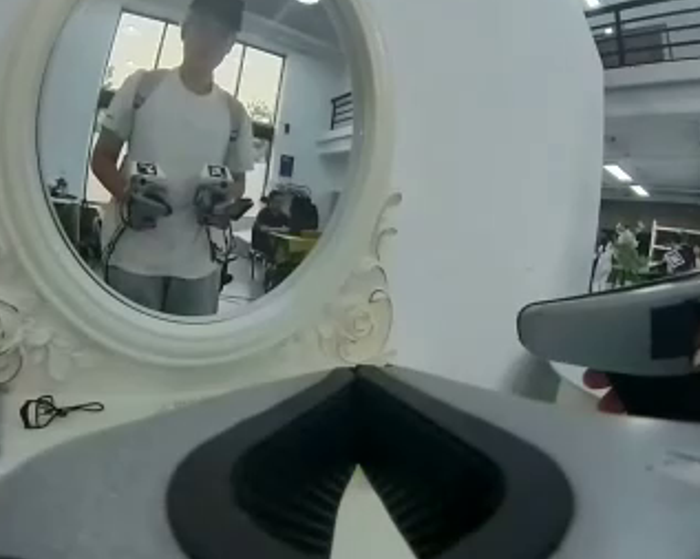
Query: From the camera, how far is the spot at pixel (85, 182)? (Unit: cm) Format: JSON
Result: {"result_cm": 32.8}
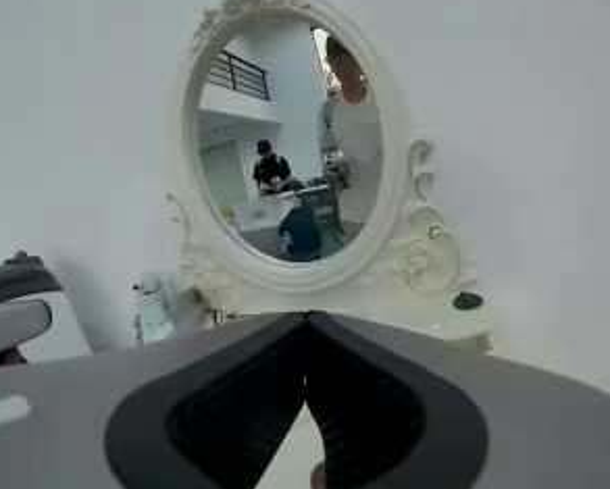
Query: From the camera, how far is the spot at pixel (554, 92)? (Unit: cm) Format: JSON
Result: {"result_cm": 46.9}
